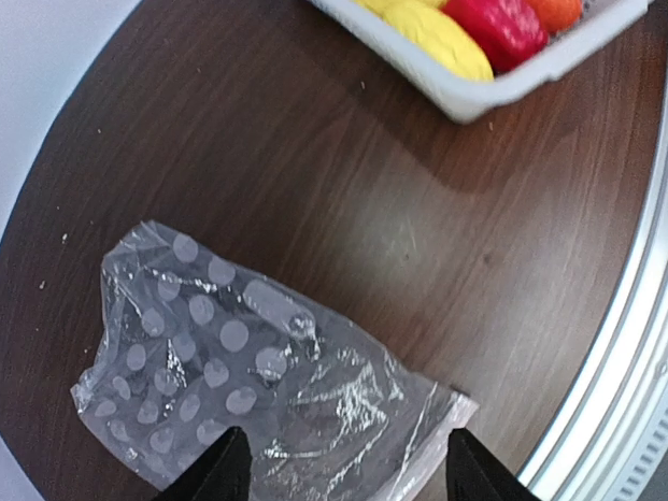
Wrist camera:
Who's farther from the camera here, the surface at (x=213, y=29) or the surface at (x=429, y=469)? The surface at (x=213, y=29)
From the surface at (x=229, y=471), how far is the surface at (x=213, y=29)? ~448 mm
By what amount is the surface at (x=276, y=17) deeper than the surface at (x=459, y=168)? ~72 mm
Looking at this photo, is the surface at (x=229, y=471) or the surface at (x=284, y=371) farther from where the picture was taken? The surface at (x=284, y=371)
